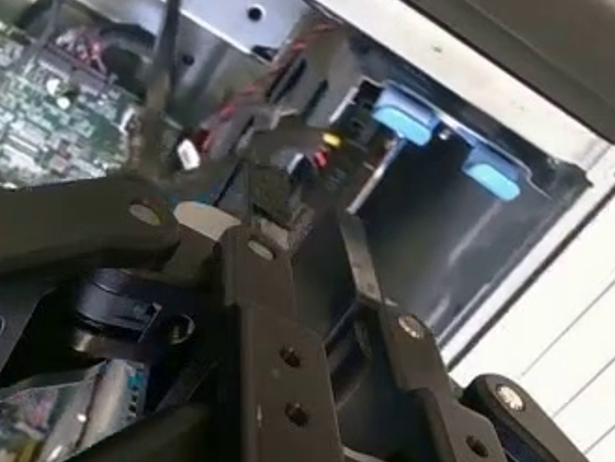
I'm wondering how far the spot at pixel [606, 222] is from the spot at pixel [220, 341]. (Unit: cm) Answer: 35.4 cm
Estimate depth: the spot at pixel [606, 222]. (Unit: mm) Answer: 405 mm
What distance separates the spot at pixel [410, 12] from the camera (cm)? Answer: 17.9 cm
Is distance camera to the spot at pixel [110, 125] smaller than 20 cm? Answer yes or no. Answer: no
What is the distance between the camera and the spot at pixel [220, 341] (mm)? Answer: 96 mm
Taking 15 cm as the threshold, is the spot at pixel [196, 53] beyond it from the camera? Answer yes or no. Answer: yes
